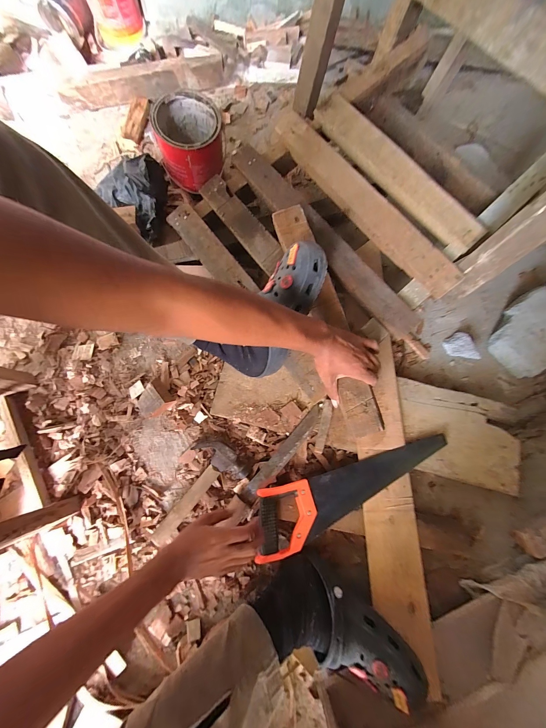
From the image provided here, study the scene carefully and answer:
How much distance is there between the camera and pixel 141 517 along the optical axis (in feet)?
1.75

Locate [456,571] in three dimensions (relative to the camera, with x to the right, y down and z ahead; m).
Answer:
(0.377, 0.427, 0.540)

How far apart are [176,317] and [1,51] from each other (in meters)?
1.41

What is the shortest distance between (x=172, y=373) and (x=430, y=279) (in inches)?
22.35

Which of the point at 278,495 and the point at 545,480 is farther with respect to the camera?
the point at 545,480

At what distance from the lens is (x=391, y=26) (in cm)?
54.7

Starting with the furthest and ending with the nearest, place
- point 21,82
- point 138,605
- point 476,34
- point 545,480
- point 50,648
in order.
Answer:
point 21,82
point 545,480
point 476,34
point 138,605
point 50,648

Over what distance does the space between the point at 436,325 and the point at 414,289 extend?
0.21 m

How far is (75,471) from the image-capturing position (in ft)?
1.80

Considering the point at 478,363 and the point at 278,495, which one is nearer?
the point at 278,495

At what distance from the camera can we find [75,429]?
570mm

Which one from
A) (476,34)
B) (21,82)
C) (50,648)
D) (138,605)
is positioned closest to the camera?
(50,648)

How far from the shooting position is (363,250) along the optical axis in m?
0.68

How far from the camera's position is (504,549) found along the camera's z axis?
548 millimetres

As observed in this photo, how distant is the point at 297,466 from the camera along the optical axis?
1.835ft

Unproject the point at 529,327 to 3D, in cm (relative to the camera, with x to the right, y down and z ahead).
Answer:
(58.6, -8.3, 60.0)

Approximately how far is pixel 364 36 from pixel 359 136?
2.102 feet

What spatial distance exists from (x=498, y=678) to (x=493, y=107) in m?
1.46

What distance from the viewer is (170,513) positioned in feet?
1.69

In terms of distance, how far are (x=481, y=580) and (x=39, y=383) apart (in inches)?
39.67

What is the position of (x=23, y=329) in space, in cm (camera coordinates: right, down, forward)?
(-59.8, -8.4, 63.0)

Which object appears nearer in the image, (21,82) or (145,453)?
(145,453)

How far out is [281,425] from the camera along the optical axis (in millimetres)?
558
